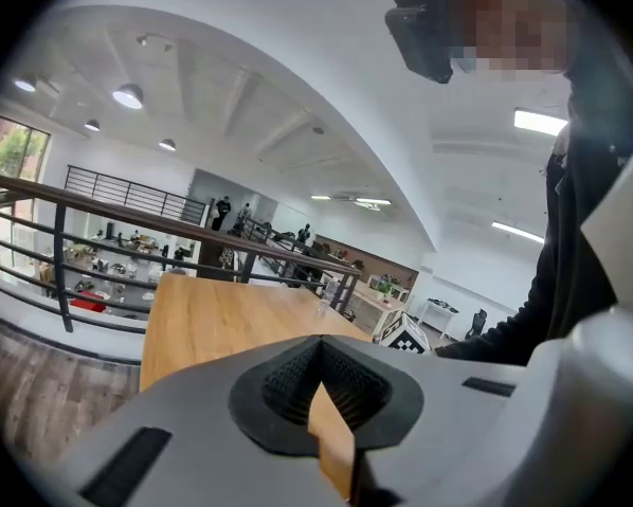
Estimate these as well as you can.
<question>Give me the range from the camera to point (447, 318). Use metres. Tell me briefly.</question>
<answer>Roughly 3.23 m from the viewpoint.</answer>
<question>Tell me the distance from the viewpoint to point (214, 204). Use metres. Tell me briefly.</question>
<answer>Somewhere near 5.25 m.</answer>
<question>Point (332, 182) is less than 3.7 m from camera, true?</question>
<answer>No</answer>
<question>What depth does the camera see point (397, 250) at? Use metres. Tell me briefly.</question>
<answer>The depth is 4.66 m.</answer>
<question>Next: point (264, 277) or point (177, 309), which is closer to the camera? Tell me briefly.</question>
<answer>Point (177, 309) is closer to the camera.</answer>
<question>what is distance between point (214, 204) and point (177, 309)
Use metres. Tell me briefly.</question>
<answer>About 6.11 m, straight-line.</answer>
<question>What's the depth to point (216, 145)? Use metres. Tell me briefly.</question>
<answer>That's 4.33 m.</answer>
<question>Report the point-to-point distance between point (332, 182) and point (216, 145). Use metres. Tell me briefly.</question>
<answer>Roughly 4.23 m in a straight line.</answer>
